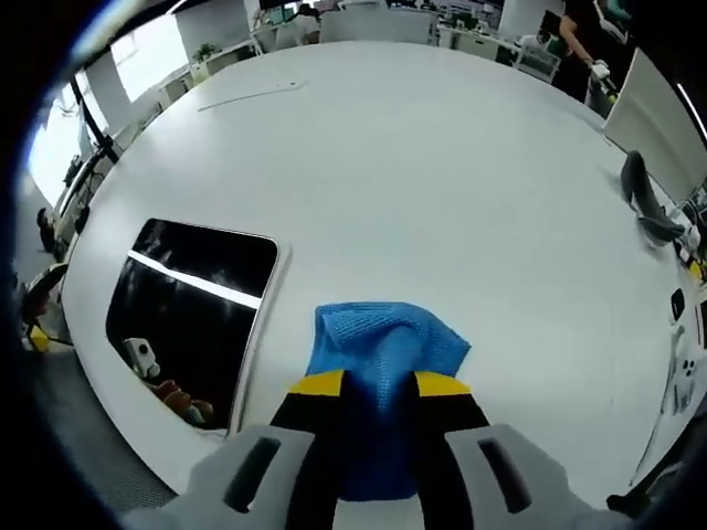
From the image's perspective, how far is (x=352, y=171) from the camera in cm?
20.0

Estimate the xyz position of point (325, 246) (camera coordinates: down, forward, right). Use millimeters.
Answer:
(-16, 166, -29)

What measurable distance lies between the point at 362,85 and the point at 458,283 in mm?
363

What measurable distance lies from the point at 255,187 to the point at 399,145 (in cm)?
15.2

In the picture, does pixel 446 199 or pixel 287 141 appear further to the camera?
pixel 287 141

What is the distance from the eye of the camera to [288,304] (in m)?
0.147

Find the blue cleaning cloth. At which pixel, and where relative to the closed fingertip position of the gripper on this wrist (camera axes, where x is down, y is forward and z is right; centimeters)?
(381, 364), offset (-1.2, -3.0, -0.4)

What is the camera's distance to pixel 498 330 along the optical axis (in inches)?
5.41

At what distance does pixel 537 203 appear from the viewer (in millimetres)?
187

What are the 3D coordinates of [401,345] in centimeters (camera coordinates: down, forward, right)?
(3.6, 10.3, 1.7)

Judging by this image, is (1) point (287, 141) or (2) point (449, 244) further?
(1) point (287, 141)

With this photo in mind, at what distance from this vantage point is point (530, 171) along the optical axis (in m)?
0.210

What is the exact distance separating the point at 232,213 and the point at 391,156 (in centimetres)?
16.2

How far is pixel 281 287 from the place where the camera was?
15.2cm

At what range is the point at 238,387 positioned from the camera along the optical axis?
0.385ft

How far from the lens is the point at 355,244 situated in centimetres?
16.6

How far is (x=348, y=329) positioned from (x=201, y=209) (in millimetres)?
203

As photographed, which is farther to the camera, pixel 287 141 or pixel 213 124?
pixel 213 124
